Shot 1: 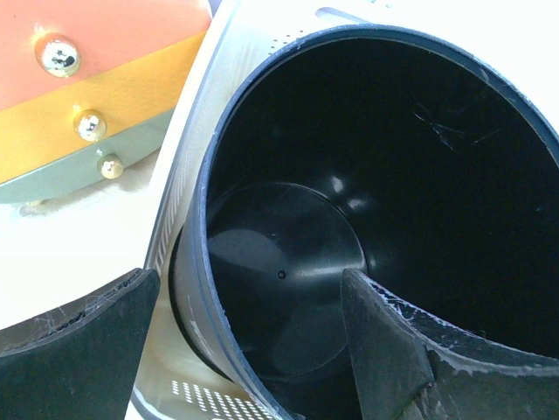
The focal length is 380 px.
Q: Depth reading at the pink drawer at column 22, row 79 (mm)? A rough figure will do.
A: Roughly 213 mm.
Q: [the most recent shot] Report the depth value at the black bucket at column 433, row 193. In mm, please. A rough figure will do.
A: Roughly 301 mm.
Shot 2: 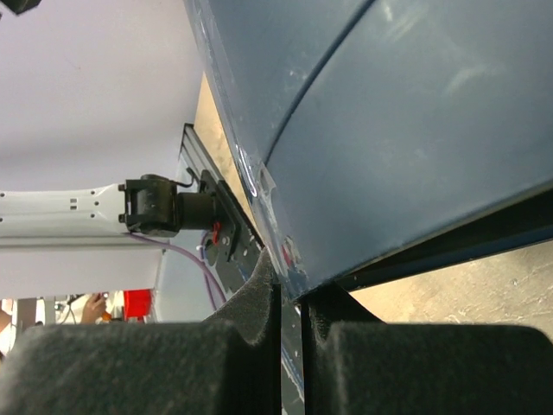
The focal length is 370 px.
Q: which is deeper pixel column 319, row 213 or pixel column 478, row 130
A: Pixel column 319, row 213.
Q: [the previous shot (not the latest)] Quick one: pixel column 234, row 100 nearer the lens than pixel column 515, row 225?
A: Yes.
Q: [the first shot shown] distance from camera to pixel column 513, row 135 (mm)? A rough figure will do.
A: Roughly 230 mm.
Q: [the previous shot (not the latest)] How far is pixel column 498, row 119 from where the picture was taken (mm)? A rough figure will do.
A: Roughly 231 mm.
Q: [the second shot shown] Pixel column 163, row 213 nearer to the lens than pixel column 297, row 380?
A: No.
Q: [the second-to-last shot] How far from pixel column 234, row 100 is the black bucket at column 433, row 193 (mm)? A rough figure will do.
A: Roughly 198 mm.
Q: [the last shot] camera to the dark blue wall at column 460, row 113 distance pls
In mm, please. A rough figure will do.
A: Roughly 62 mm.
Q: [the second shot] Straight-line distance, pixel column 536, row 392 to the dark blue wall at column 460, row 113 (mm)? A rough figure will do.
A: Roughly 46 mm.
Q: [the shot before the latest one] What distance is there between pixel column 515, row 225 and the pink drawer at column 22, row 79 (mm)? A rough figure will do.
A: Roughly 318 mm.
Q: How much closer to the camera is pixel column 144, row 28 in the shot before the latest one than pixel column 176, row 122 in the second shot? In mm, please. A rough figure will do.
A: 607 mm.
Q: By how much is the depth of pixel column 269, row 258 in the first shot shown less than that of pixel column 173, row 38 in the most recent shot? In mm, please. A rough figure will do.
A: 341 mm.
